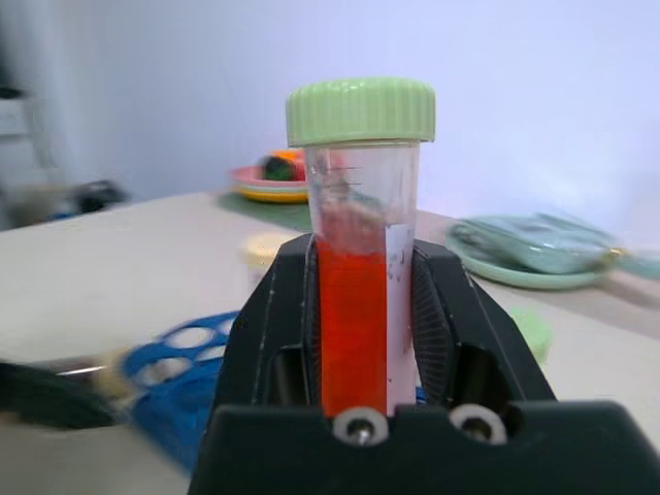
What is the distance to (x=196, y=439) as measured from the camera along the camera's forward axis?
200 mm

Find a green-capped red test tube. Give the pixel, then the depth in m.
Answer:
(356, 308), 0.091 m

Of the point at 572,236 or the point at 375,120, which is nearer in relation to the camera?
the point at 375,120

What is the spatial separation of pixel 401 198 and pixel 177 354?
216 millimetres

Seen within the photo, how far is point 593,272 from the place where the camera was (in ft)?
1.366

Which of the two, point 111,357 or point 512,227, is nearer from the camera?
point 111,357

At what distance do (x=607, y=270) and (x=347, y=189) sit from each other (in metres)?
0.445

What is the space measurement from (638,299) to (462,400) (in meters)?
0.443

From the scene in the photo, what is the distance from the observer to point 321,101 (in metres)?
0.079

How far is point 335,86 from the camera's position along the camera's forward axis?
7.8 centimetres

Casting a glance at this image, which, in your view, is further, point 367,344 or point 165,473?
point 165,473

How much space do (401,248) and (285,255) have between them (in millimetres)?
26

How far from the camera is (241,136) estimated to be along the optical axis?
90.6 cm

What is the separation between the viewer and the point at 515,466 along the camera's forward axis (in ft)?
0.160

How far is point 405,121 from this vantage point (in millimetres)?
80

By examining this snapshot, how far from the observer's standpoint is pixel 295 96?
84 millimetres

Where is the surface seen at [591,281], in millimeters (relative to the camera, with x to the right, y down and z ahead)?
(278, 35, 421)

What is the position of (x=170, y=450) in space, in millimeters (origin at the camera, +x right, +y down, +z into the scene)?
(-90, 118, 235)
